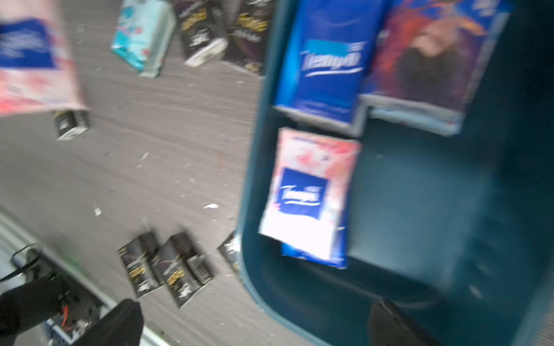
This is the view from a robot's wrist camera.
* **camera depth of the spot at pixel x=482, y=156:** 17.6 cm
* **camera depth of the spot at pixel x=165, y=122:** 28.8 cm
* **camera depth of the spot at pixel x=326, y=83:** 15.3 cm
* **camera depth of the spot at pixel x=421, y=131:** 18.8 cm
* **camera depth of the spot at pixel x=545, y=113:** 15.6 cm
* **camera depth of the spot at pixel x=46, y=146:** 39.6 cm
